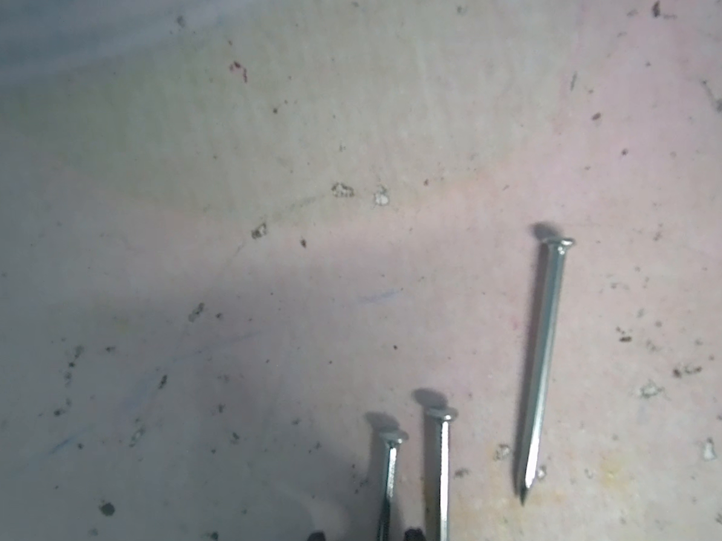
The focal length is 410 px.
Give the lateral move that would center the gripper on the nail seen at column 556, row 245. It's 0.046 meters right.
What's the distance to the nail seen at column 556, row 245 from the camera position? The nail seen at column 556, row 245 sits about 0.097 meters away.
In the hand cam, gripper up or down to aim squarely at the nail seen at column 556, row 245? Needs to go up.
